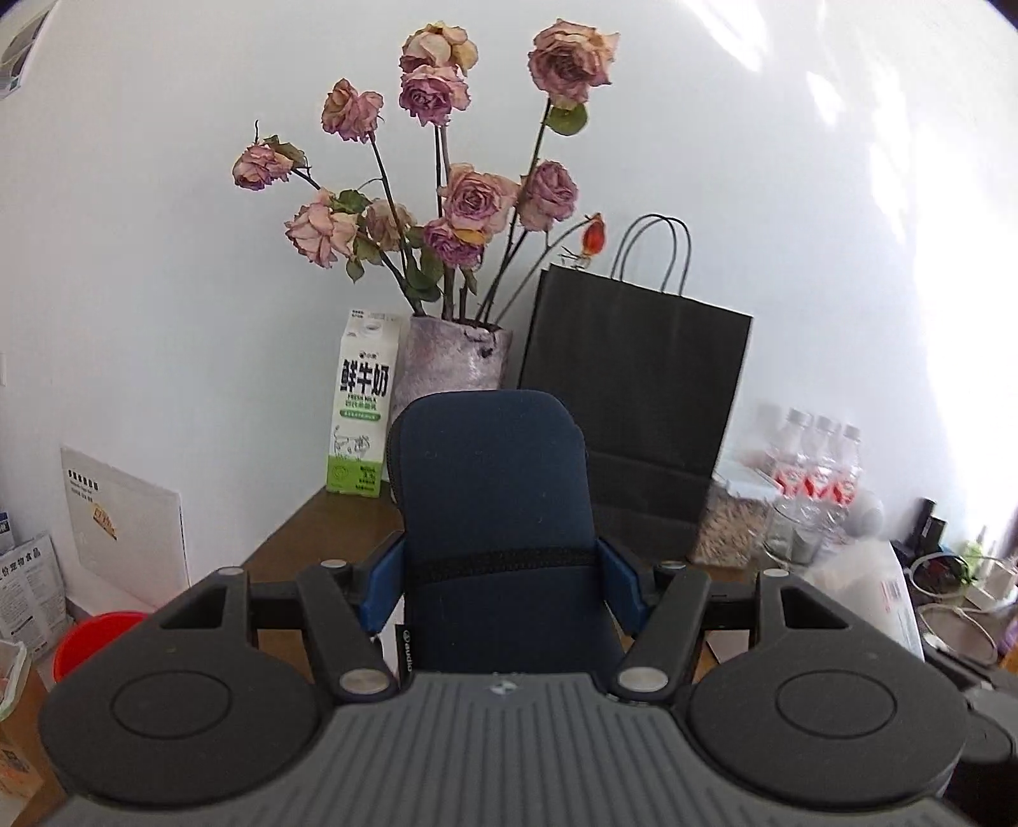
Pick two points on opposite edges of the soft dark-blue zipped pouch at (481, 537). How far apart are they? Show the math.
Physical size ≈ 5.4 cm
Endpoints: (404, 545), (594, 526)
Size in the image = √((594 − 404)² + (545 − 526)²) = 191 px
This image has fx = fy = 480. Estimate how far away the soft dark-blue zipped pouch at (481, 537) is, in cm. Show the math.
Depth = focal length × physical size ÷ size in the image = 480 × 5.4 ÷ 191 = 13.6 cm
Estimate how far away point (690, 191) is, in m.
0.572
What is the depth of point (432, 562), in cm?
12.4
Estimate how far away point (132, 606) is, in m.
0.817
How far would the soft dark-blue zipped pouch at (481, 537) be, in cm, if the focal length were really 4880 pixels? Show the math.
Depth = focal length × physical size ÷ size in the image = 4880 × 5.4 ÷ 191 = 138.0 cm
